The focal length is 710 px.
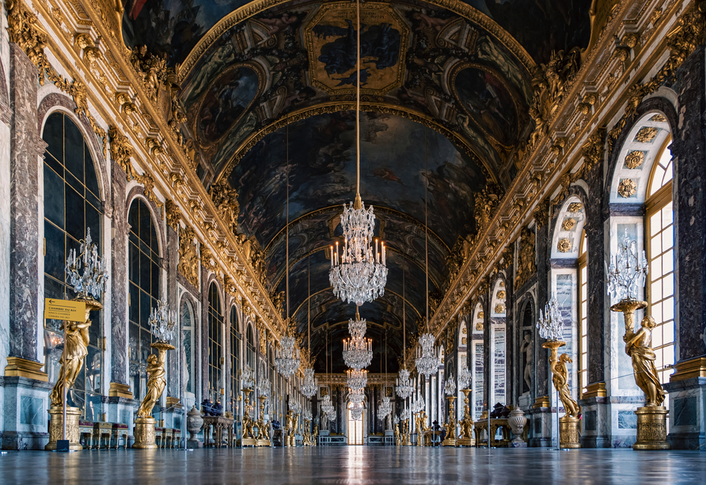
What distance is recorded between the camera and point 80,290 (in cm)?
865

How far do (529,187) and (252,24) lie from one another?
25.7ft

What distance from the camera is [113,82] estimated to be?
12492 mm

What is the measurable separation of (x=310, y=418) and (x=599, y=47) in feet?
131

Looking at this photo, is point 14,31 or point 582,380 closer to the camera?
point 14,31

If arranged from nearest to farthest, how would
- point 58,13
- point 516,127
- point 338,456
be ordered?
point 338,456 < point 58,13 < point 516,127

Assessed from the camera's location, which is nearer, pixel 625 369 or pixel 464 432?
pixel 625 369

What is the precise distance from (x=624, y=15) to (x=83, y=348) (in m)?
9.04

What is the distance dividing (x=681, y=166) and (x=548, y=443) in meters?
7.85

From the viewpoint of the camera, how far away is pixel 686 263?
903cm

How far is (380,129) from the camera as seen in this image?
950 inches

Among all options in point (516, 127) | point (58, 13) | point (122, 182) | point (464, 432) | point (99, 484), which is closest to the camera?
point (99, 484)

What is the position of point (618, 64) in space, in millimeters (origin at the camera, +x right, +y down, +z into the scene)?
(4427, -2962, 11875)

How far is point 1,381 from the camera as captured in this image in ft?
26.1

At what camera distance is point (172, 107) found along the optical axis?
15.9 m

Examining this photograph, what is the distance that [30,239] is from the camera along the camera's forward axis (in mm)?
8742

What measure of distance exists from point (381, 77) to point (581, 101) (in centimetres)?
848

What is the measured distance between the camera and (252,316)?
29.7m

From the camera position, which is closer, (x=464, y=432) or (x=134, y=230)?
(x=134, y=230)

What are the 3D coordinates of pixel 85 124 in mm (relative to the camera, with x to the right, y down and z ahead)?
(-4254, -1884, 11344)

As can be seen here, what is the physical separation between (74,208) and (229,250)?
12596 mm

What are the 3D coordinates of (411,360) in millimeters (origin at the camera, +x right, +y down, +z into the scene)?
(3961, 8003, 48500)

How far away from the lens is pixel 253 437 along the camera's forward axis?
22266 millimetres
